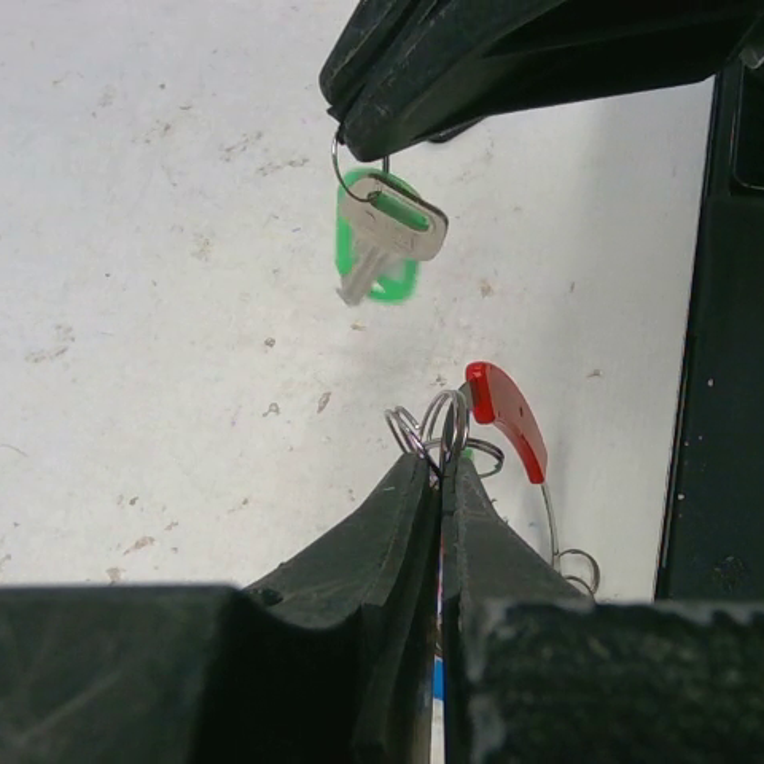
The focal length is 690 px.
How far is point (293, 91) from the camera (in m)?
0.425
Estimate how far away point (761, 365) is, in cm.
31.2
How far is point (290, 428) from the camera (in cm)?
31.2
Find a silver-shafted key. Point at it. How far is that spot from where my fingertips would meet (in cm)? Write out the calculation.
Where the fingertips would meet: at (438, 469), depth ≈ 14.9 cm
Silver-shafted key: at (393, 239), depth ≈ 15.7 cm
Ahead = object depth − fingertip depth = 15.7 − 14.9 = 0.8 cm
Right of the fingertips ≈ -1.1 cm
Down from the fingertips ≈ -5.1 cm
Straight-line distance = √(ahead² + right² + down²) = √(0.8² + (-1.1)² + (-5.1)²) = 5.3 cm
